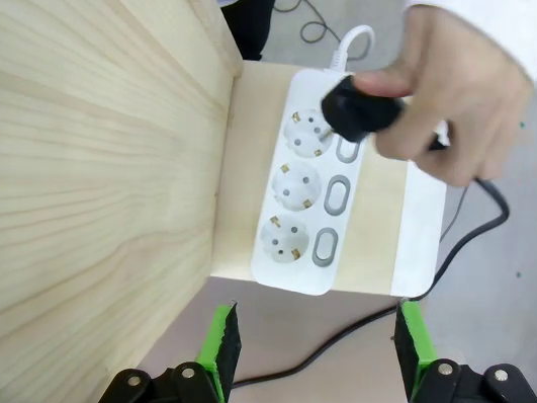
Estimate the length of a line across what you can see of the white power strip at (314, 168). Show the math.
True size ≈ 18.0 cm
Edge pixels: (288, 289), (336, 72)
Size in pixels = sqrt((336 - 288)^2 + (289 - 72)^2) = 222 px
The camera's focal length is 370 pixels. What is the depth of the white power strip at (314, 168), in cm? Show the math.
Distance = focal length * true size / size in pixels = 370 * 18.0 / 222 = 30.0 cm
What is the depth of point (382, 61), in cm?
125.5
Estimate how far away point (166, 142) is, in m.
0.172
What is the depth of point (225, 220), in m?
0.326
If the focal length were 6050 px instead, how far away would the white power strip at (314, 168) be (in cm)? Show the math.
Distance = focal length * true size / size in pixels = 6050 * 18.0 / 222 = 490.5 cm
